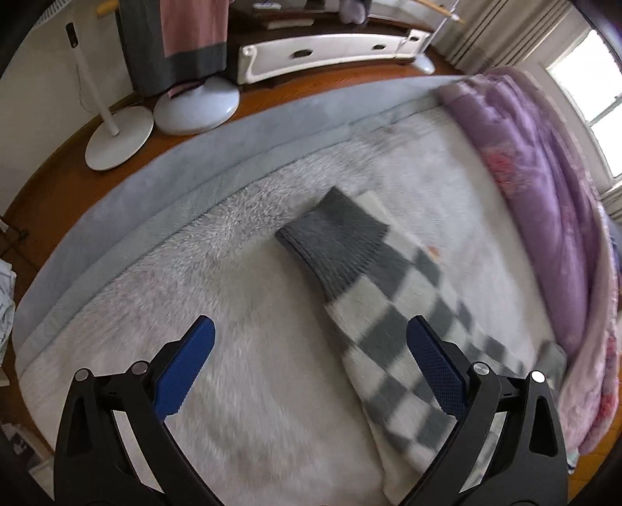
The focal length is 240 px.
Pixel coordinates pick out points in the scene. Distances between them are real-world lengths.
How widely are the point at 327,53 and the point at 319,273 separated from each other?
1177mm

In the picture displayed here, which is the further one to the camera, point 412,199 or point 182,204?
point 412,199

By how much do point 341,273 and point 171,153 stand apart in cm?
21.5

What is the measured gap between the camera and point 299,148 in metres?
0.24

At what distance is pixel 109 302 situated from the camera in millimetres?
155

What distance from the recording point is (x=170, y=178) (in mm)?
201

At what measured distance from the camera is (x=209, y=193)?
20.6 centimetres

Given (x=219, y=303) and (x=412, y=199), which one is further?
(x=412, y=199)

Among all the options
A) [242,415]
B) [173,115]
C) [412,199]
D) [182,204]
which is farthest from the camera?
[173,115]

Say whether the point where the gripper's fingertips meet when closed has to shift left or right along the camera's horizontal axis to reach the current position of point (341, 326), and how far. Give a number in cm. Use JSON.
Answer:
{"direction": "right", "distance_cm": 2.4}

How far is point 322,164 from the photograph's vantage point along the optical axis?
24.0 centimetres

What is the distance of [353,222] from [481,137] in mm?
363

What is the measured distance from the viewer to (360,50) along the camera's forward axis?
0.93 m

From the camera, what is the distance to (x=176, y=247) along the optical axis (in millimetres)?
186

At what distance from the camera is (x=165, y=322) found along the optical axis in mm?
168

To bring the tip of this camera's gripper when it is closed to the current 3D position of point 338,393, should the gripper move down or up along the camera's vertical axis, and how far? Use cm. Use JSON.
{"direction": "down", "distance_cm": 9.2}

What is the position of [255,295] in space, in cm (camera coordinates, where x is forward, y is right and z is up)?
(19.2, -4.5, -3.6)

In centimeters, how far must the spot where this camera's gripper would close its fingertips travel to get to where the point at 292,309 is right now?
6.9

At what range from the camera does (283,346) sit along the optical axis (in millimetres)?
186

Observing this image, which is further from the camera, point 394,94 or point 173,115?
point 173,115

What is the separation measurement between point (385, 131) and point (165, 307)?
12.78 inches

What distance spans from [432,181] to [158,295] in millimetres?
339

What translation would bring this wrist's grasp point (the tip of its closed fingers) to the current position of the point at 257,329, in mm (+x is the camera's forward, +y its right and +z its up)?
(55, -43, -29)

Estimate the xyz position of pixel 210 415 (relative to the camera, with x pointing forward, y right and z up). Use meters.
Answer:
(0.155, -0.085, -0.141)

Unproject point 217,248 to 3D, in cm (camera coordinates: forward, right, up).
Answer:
(19.5, -8.1, 0.3)

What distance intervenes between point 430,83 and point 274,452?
0.65 m

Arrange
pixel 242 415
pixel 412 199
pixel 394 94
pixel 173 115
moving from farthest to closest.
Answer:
pixel 173 115, pixel 394 94, pixel 412 199, pixel 242 415
